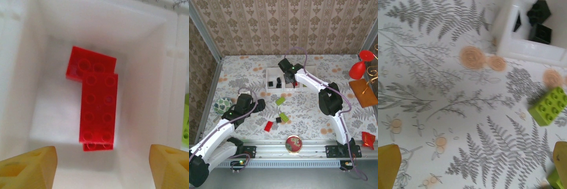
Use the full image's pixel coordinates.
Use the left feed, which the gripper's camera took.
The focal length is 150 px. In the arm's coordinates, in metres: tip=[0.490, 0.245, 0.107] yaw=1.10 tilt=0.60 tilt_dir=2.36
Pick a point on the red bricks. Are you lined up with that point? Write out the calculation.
Red bricks: at (98, 106)
Going straight down, the gripper lands at: (93, 141)
Offset right in the picture ≈ 0.005 m
Offset up in the picture ≈ 0.030 m
Picture right, in the arm's axes = (cos(yaw), sin(yaw)) = (cos(1.10), sin(1.10)) = (0.454, 0.891)
Picture up, in the arm's axes = (-sin(yaw), cos(yaw)) = (-0.891, 0.454)
Move = offset right × picture right + offset up × picture up = 0.005 × (0.454, 0.891) + 0.030 × (-0.891, 0.454) = (-0.024, 0.018) m
New position = tip + move = (0.490, 0.245) + (-0.024, 0.018) = (0.466, 0.263) m
Length of the move = √((-0.024)² + 0.018²) = 0.030 m
Lined up (within 0.02 m)? 0.030 ≥ 0.02, so no
